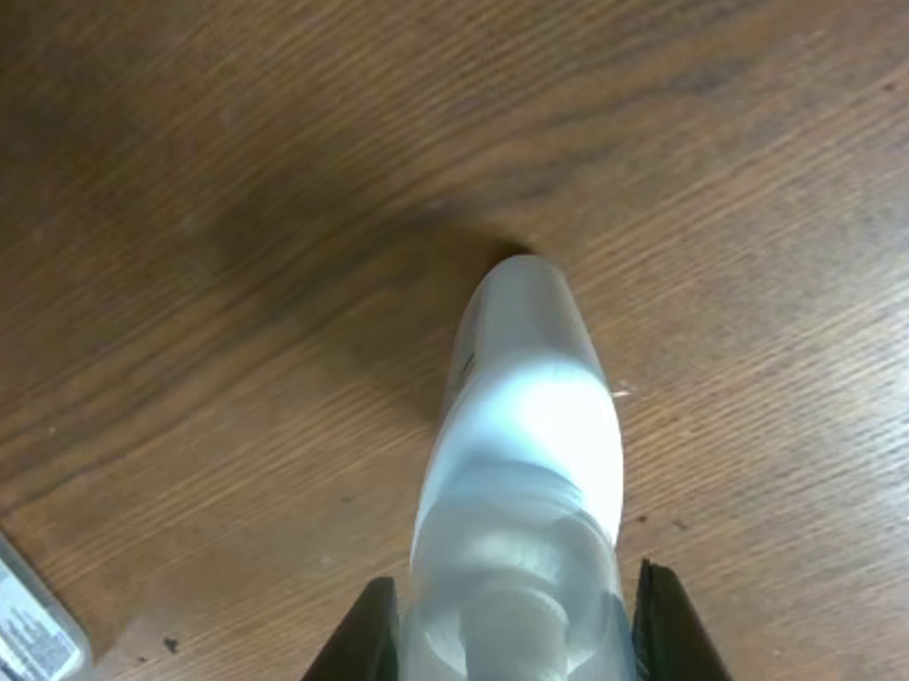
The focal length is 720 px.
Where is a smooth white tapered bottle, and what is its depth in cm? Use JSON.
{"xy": [517, 653], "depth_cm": 7.7}
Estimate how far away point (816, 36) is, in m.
0.175
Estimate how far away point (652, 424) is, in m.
0.208
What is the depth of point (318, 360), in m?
0.212
